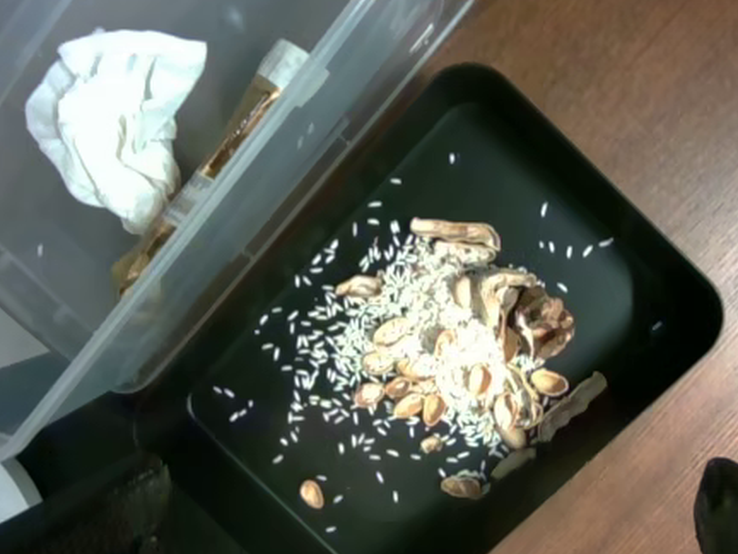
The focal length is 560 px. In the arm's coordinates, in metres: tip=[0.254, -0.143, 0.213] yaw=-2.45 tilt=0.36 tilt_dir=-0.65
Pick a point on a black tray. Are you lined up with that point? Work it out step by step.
Black tray: pixel (480, 161)
Going straight down, the gripper lands at: (463, 315)
Gap right in the picture ≈ 0.008 m
Gap up in the picture ≈ 0.083 m
Picture right, in the arm's axes = (cos(yaw), sin(yaw)) = (cos(-2.45), sin(-2.45)) = (-0.770, -0.638)
Picture up, in the arm's axes = (-sin(yaw), cos(yaw)) = (0.638, -0.770)
Move = gap right × picture right + gap up × picture up = 0.008 × (-0.770, -0.638) + 0.083 × (0.638, -0.770) = (0.047, -0.069) m
Target = tip + move = (0.254, -0.143) + (0.047, -0.069) = (0.301, -0.212) m
Length of the move = √(0.047² + (-0.069)²) = 0.083 m
Lined up (within 0.02 m)? 0.083 ≥ 0.02, so no
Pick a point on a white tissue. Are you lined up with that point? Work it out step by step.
White tissue: pixel (113, 91)
Going straight down, the gripper lands at: (463, 315)
Gap right in the picture ≈ -0.175 m
Gap up in the picture ≈ 0.114 m
Picture right, in the arm's axes = (cos(yaw), sin(yaw)) = (cos(-2.45), sin(-2.45)) = (-0.770, -0.638)
Picture up, in the arm's axes = (-sin(yaw), cos(yaw)) = (0.638, -0.770)
Move = gap right × picture right + gap up × picture up = -0.175 × (-0.770, -0.638) + 0.114 × (0.638, -0.770) = (0.207, 0.024) m
Target = tip + move = (0.254, -0.143) + (0.207, 0.024) = (0.461, -0.119) m
Length of the move = √(0.207² + 0.024²) = 0.208 m
Lined up (within 0.02 m)? 0.208 ≥ 0.02, so no
